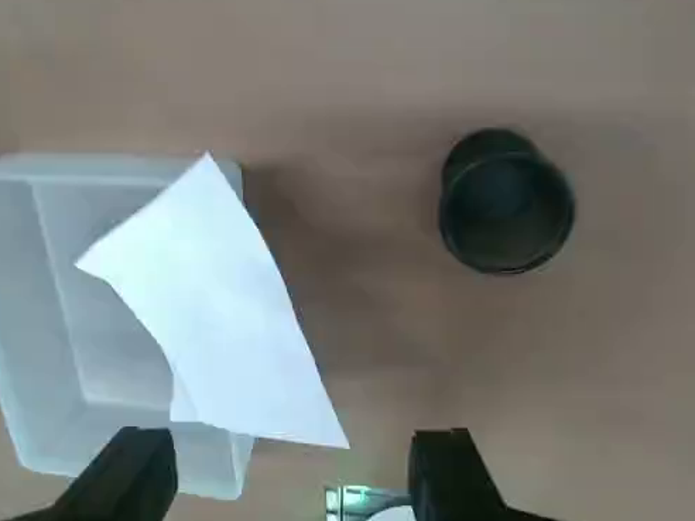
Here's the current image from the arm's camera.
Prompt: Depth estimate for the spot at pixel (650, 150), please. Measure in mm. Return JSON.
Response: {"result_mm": 435}

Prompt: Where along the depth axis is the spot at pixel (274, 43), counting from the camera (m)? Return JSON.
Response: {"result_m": 0.440}

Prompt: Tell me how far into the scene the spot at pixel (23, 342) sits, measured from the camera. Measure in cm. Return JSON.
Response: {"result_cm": 53.6}

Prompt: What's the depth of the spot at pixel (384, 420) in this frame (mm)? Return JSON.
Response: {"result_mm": 585}

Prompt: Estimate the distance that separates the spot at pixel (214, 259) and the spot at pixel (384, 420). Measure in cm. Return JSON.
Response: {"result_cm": 29.2}

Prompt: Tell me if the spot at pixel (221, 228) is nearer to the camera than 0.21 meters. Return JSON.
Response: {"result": false}

